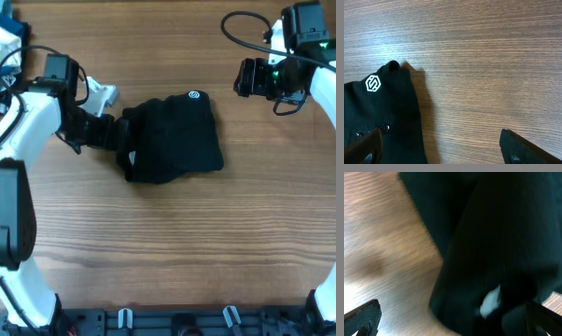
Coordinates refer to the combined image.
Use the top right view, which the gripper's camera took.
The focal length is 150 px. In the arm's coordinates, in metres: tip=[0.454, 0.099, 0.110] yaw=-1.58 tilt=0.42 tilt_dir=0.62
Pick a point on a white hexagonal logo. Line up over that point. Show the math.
White hexagonal logo: pixel (372, 84)
Going straight down, the gripper lands at: (466, 98)
Gap right in the image: about -0.130 m
Gap up in the image: about 0.020 m
Image right, in the arm's axes = (cos(yaw), sin(yaw)) = (cos(-1.58), sin(-1.58)) = (-0.009, -1.000)
Image up, in the arm's axes = (-sin(yaw), cos(yaw)) = (1.000, -0.009)
Move = gap right * image right + gap up * image up = -0.130 * (-0.009, -1.000) + 0.020 * (1.000, -0.009) = (0.021, 0.130) m
New position = tip + move = (0.454, 0.099) + (0.021, 0.130) = (0.475, 0.229) m
Distance to move = sqrt(0.021^2 + 0.130^2) = 0.132 m
Already lined up (within 0.02 m)? 0.132 >= 0.02, so no
